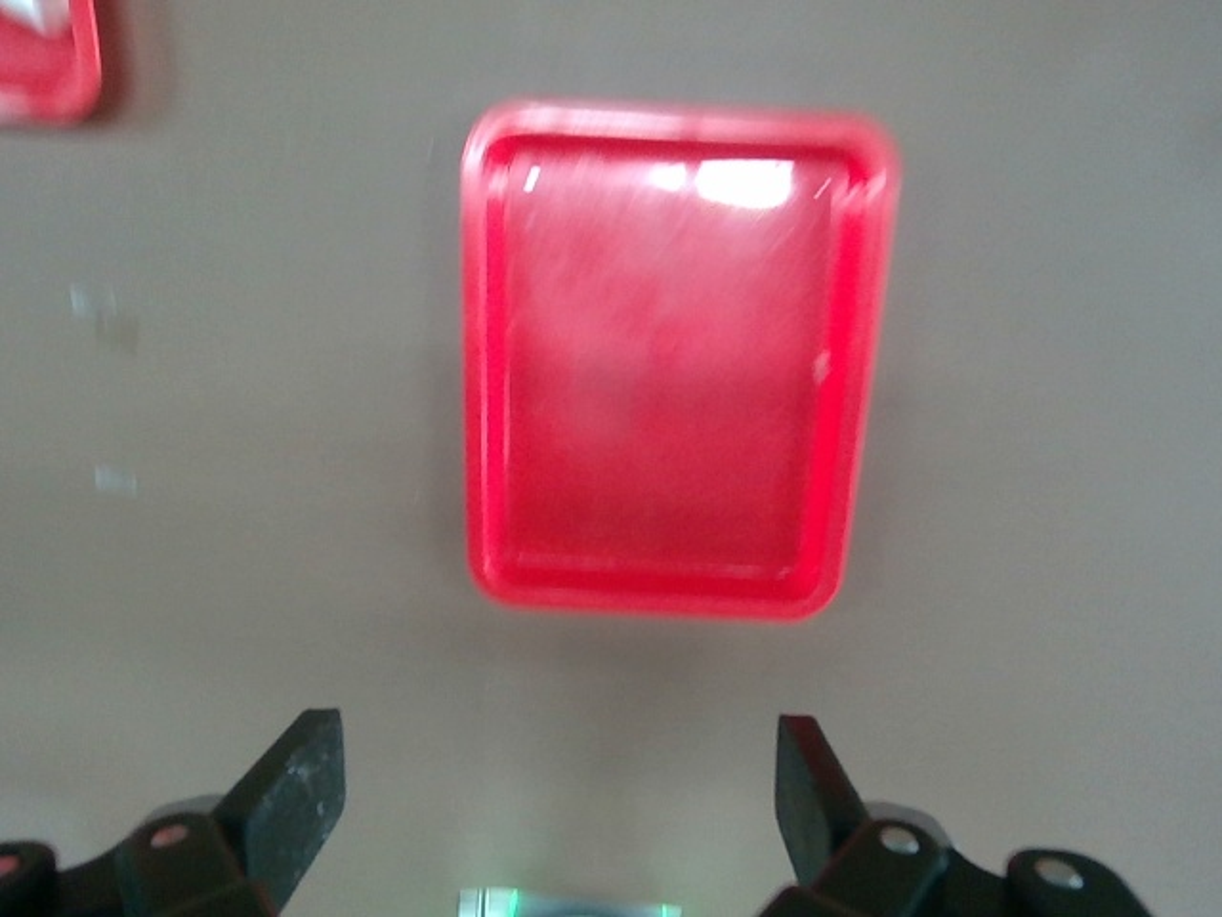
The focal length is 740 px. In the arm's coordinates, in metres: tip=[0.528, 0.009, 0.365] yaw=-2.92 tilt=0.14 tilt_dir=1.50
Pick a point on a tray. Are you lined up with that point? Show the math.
Tray: pixel (678, 363)
Going straight down, the gripper lands at: (616, 413)
Offset right in the picture ≈ 0.044 m
Offset up in the picture ≈ 0.035 m
Picture right, in the arm's axes = (cos(yaw), sin(yaw)) = (cos(-2.92), sin(-2.92)) = (-0.976, -0.220)
Picture up, in the arm's axes = (-sin(yaw), cos(yaw)) = (0.220, -0.976)
Move = offset right × picture right + offset up × picture up = 0.044 × (-0.976, -0.220) + 0.035 × (0.220, -0.976) = (-0.035, -0.044) m
New position = tip + move = (0.528, 0.009) + (-0.035, -0.044) = (0.493, -0.035) m
Distance to move = √((-0.035)² + (-0.044)²) = 0.056 m
Lined up (within 0.02 m)? 0.056 ≥ 0.02, so no
